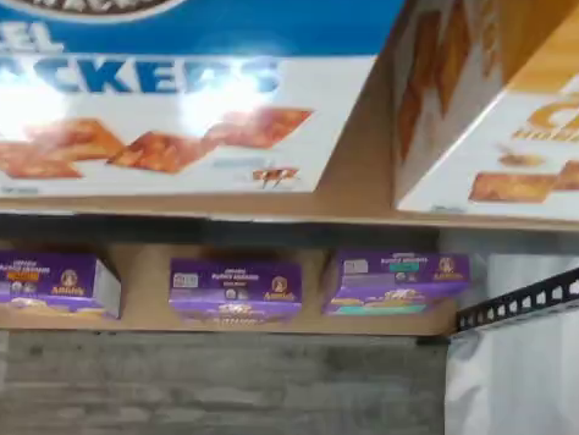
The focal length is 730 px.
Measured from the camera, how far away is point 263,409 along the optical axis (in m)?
1.000

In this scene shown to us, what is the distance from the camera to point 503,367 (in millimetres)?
951

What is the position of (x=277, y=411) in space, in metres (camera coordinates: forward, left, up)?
(1.001, 0.016, -0.264)

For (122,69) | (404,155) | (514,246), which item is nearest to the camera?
(122,69)

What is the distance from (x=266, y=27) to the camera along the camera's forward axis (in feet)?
0.573

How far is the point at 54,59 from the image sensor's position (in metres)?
0.187

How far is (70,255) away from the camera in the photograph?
75.6 cm

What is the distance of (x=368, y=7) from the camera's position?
167 mm

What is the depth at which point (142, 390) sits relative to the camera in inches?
39.16

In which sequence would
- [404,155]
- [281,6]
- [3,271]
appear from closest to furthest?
[281,6], [404,155], [3,271]

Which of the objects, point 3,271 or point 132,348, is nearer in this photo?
point 3,271

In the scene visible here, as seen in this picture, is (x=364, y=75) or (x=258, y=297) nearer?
(x=364, y=75)

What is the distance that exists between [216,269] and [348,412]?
0.361 meters

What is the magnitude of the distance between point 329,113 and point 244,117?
2.6cm

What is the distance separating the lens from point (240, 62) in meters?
0.192

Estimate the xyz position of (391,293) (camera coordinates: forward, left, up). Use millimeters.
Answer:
(802, -111, -83)

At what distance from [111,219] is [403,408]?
770 millimetres

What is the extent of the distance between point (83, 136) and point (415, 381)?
33.91 inches

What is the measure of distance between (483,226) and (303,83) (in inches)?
6.04

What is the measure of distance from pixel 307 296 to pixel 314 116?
752 mm

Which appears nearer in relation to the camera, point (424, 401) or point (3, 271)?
point (3, 271)

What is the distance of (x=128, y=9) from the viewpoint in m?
0.167

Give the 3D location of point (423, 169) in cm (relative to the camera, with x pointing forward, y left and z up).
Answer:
(27.1, -4.9, 1.8)
